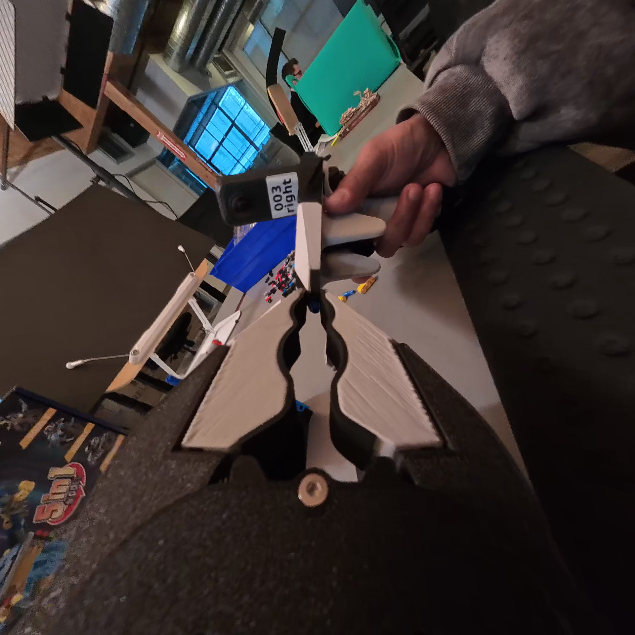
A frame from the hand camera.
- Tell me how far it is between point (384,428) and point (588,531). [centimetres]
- Around 9.0 centimetres
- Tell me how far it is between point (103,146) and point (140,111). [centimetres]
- Around 147.2 centimetres
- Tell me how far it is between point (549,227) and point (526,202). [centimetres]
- Around 3.5 centimetres
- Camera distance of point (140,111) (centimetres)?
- Around 368.4 centimetres
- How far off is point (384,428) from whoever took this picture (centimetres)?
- Around 6.7 centimetres
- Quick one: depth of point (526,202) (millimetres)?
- Around 186 millimetres
